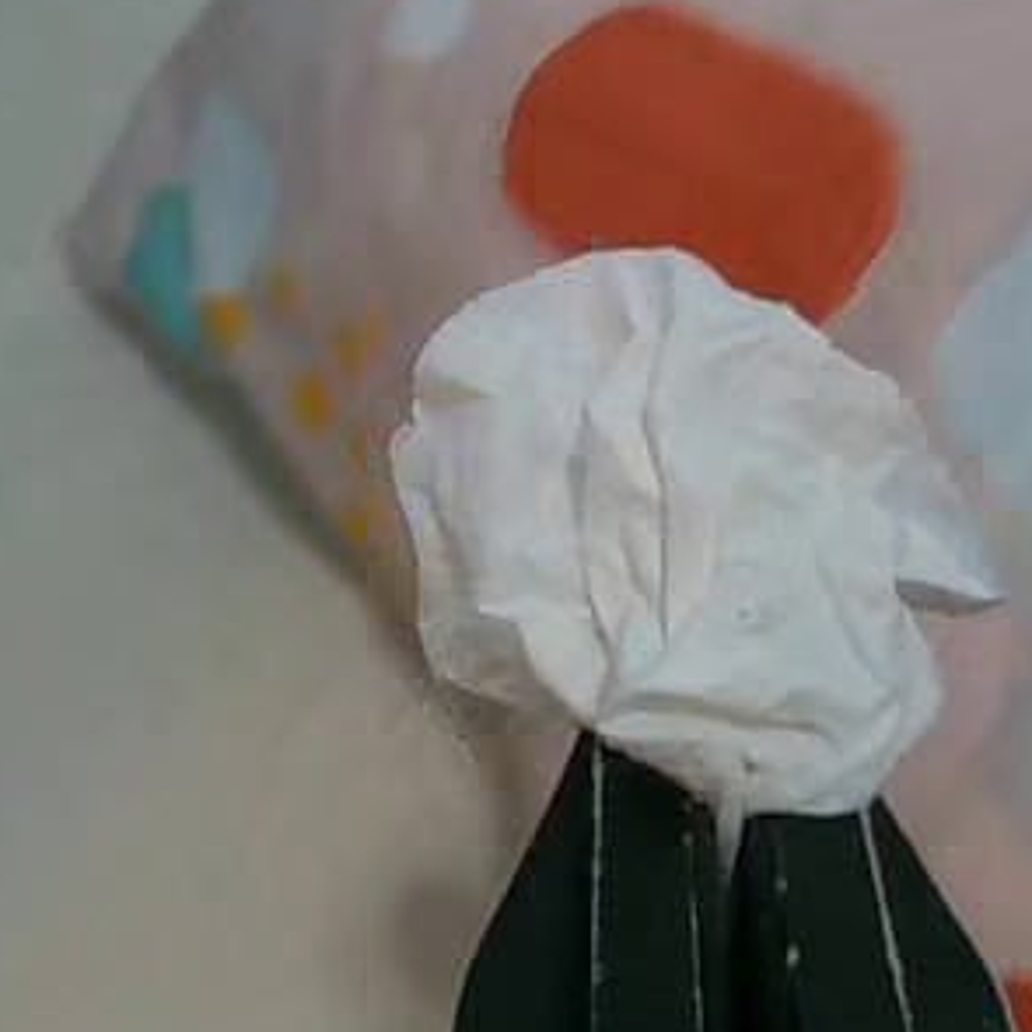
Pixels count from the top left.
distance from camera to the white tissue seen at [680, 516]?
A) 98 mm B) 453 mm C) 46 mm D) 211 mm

A)

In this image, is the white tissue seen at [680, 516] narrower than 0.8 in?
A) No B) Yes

A)

